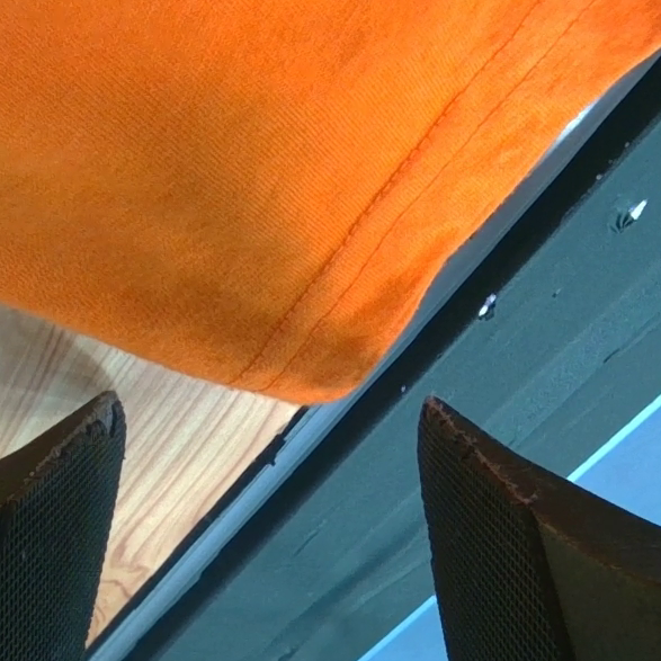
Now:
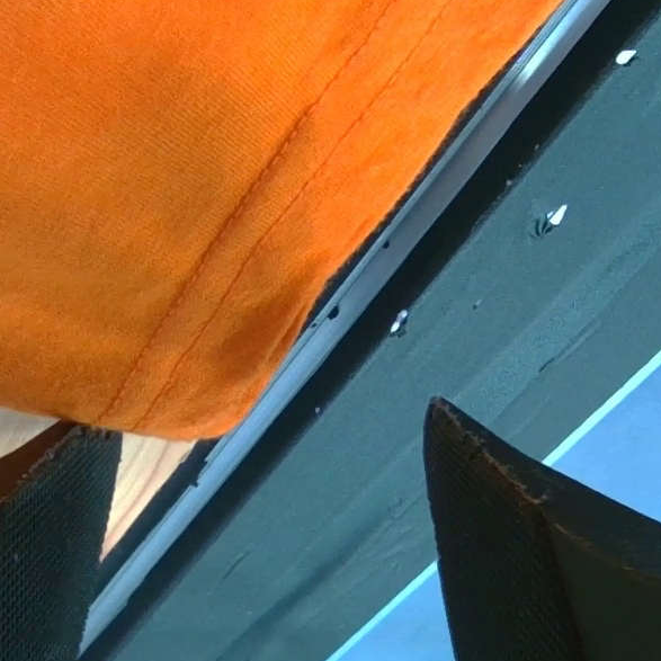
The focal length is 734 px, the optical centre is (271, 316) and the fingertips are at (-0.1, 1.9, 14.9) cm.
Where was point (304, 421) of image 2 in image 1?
[390, 399]
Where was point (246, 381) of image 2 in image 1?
[371, 348]
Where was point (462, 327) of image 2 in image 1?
[540, 314]
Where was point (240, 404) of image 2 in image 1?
[361, 370]
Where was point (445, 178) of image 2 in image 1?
[543, 170]
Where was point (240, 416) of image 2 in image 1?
[355, 383]
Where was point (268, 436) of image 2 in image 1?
[350, 415]
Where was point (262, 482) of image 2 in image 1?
[344, 458]
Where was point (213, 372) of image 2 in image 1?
[344, 338]
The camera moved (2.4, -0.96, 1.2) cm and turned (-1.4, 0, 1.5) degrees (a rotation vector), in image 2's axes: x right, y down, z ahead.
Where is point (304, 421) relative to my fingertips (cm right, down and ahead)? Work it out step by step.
In image 1: (390, 399)
Lens distortion: small
Without the rotation = (390, 399) rotated by (1.4, 0, -1.5) degrees = (392, 378)
Parallax in x = 392 - 304 = 88 px
Pixels from centre = 392 - 271 = 121 px
Depth = (focal length * move right - pixels from centre * move ahead) / parallax = (734 * 2.4 - 121 * 1.2) / 88 = (1761.6 - 145.2) / 88 = 1616.4 / 88 = 18.4 cm
Right of the camera = (x - centre x) * depth / focal length = (304 - 271) * 18.4 / 734 = 0.8 cm
Down from the camera = (y - centre y) * depth / focal length = (421 - 316) * 18.4 / 734 = 2.6 cm
Offset = (right, down, depth) - fingertips = (0.8, 2.6, 18.4) - (-0.1, 1.9, 14.9) = (0.9, 0.7, 3.5) cm
If I closed now, would that point be between the fingertips? no
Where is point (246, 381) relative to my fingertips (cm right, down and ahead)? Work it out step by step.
In image 1: (371, 348)
Lens distortion: small
Without the rotation = (371, 348) rotated by (1.4, 0, -1.5) degrees = (371, 327)
Parallax in x = 371 - 246 = 125 px
Pixels from centre = 371 - 271 = 100 px
Depth = (focal length * move right - pixels from centre * move ahead) / parallax = (734 * 2.4 - 100 * 1.2) / 125 = (1761.6 - 120) / 125 = 1641.6 / 125 = 13.1 cm
Right of the camera = (x - centre x) * depth / focal length = (246 - 271) * 13.1 / 734 = -0.4 cm
Down from the camera = (y - centre y) * depth / focal length = (381 - 316) * 13.1 / 734 = 1.2 cm
Offset = (right, down, depth) - fingertips = (-0.4, 1.2, 13.1) - (-0.1, 1.9, 14.9) = (-0.3, -0.7, -1.8) cm
If I closed now, would that point be between the fingertips? no
